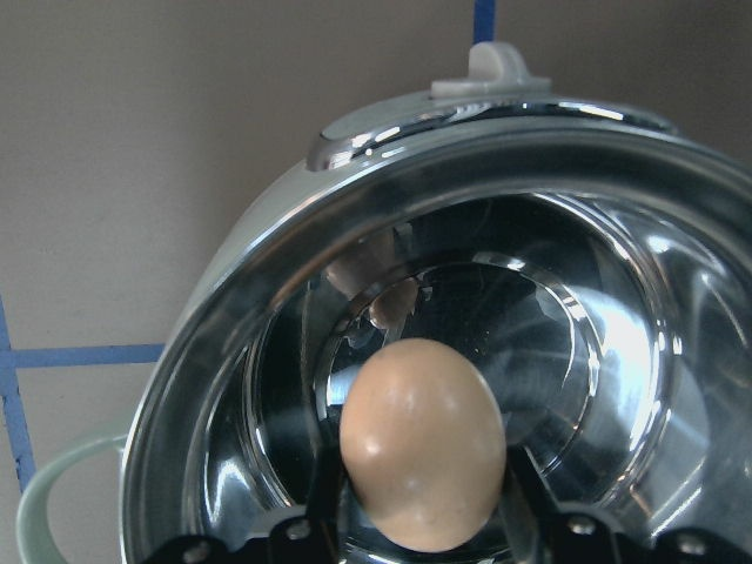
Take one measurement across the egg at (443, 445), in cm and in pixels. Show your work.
True size: about 4.4 cm
Endpoints: (340, 445), (504, 445)
Apparent size = 504 - 340 = 164 px
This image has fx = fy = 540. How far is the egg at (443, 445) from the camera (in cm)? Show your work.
Distance from the camera = focal length * true size / apparent size = 540 * 4.4 / 164 = 14.5 cm
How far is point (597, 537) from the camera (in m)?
0.107
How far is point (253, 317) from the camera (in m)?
0.148
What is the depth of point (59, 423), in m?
0.284
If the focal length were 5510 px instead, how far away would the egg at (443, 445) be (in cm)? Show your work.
Distance from the camera = focal length * true size / apparent size = 5510 * 4.4 / 164 = 147.8 cm
